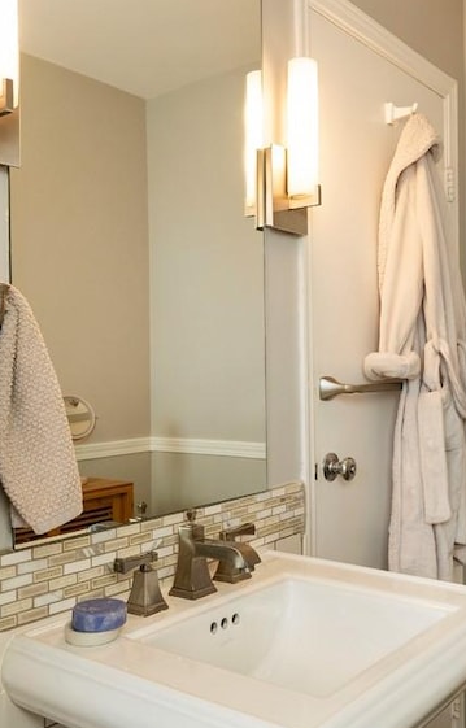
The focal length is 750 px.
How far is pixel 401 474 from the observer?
6.20 ft

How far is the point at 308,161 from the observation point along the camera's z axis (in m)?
1.54

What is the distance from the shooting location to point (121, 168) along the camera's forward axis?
130 cm

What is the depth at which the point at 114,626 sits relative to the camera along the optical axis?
3.50 ft

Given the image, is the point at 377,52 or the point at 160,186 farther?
the point at 377,52

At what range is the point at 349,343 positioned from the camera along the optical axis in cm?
182

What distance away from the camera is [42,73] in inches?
45.8

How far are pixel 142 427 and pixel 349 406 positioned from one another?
2.18 ft

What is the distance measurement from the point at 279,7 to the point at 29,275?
2.85ft

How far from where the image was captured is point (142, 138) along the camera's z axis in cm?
134

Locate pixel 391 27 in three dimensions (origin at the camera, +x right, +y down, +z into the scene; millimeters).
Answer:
(428, -908, 1975)

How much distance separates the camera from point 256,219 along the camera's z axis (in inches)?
60.0

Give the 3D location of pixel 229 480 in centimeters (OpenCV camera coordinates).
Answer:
(-1, 23, 148)

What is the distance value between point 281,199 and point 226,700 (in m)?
1.00

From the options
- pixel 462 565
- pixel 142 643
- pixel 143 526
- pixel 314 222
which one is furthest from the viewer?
pixel 462 565

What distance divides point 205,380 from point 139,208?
35cm

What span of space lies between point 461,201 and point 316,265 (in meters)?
0.92

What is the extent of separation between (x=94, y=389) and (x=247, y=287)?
0.42m

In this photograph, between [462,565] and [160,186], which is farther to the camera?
[462,565]

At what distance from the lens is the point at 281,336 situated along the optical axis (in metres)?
1.60

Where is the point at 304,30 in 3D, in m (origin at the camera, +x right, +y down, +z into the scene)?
(0.16, -0.74, 1.63)

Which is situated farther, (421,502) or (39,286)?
(421,502)

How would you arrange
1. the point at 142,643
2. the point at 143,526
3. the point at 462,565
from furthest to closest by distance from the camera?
1. the point at 462,565
2. the point at 143,526
3. the point at 142,643
